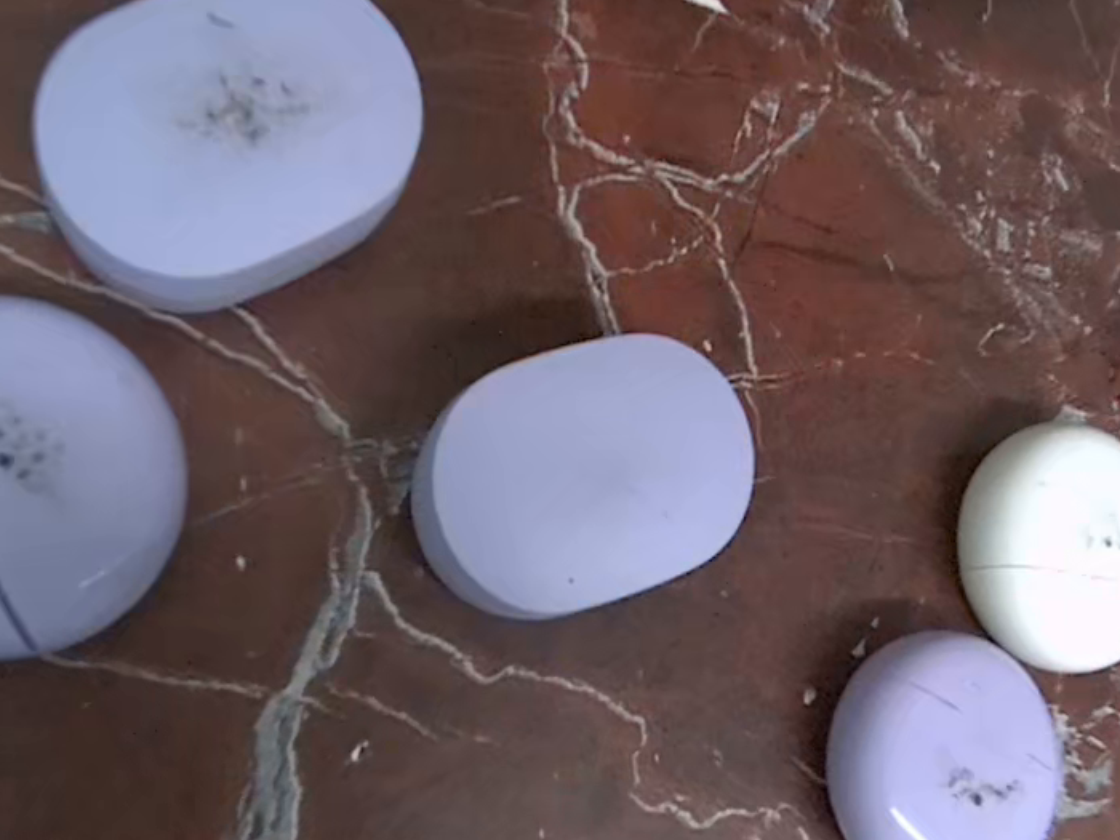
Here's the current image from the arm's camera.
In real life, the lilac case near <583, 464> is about 6.0 centimetres long.
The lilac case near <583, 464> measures 3.9 centimetres across.
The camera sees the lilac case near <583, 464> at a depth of 17.6 centimetres.
